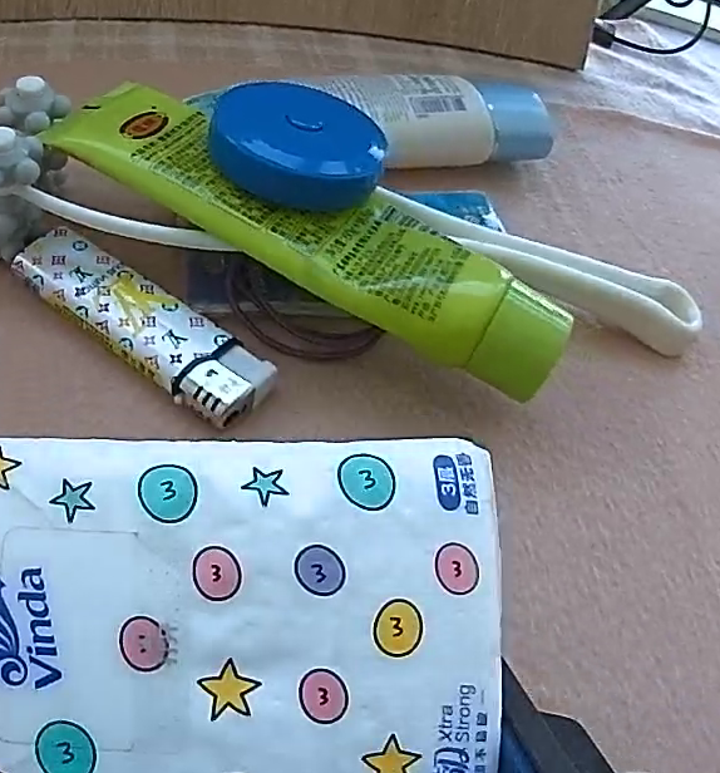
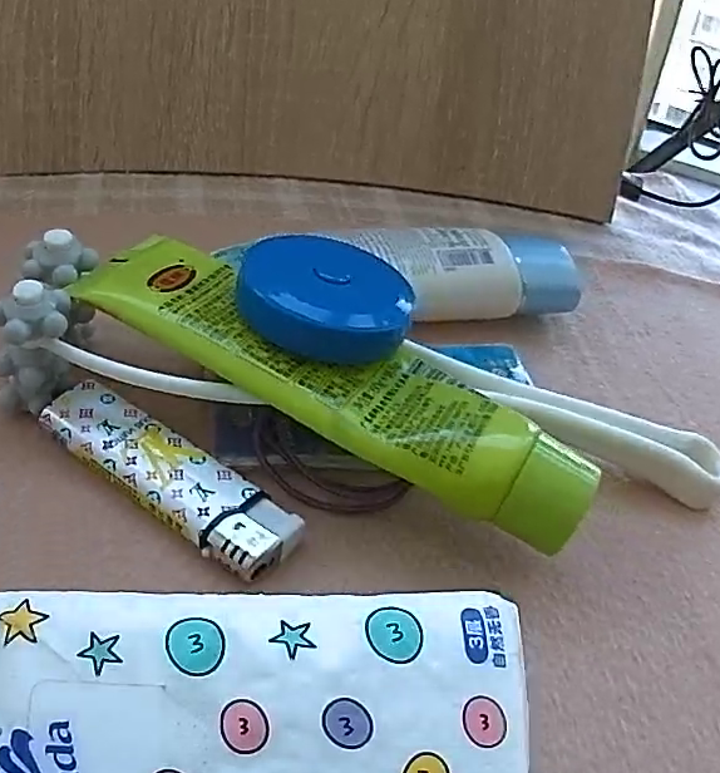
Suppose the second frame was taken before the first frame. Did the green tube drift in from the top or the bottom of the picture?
The bottom
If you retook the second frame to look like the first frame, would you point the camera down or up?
Down
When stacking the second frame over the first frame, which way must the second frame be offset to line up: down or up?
Up
